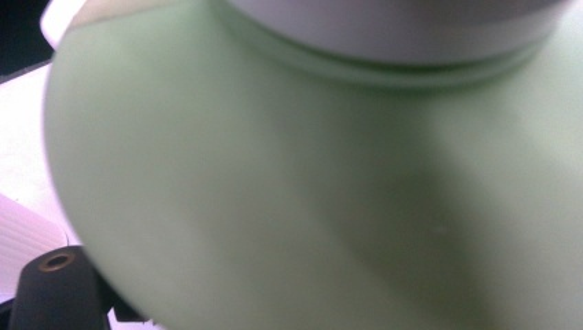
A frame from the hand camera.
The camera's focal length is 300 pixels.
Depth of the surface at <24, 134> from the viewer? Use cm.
approx. 29.0 cm
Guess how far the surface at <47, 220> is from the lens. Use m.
approx. 0.226 m
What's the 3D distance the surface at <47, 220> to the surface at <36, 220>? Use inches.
approx. 0.7 in
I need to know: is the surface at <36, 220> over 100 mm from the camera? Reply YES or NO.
YES
